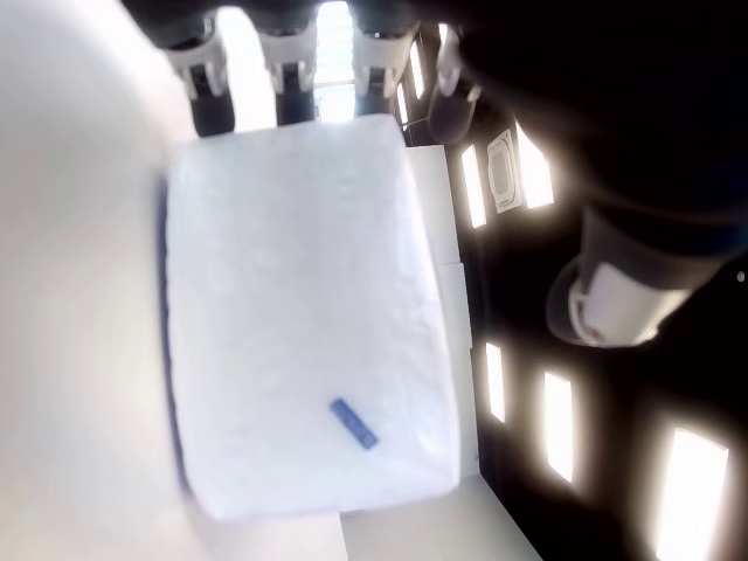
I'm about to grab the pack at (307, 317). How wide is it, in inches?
2.6 inches
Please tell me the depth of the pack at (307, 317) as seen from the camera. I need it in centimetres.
11.1 centimetres
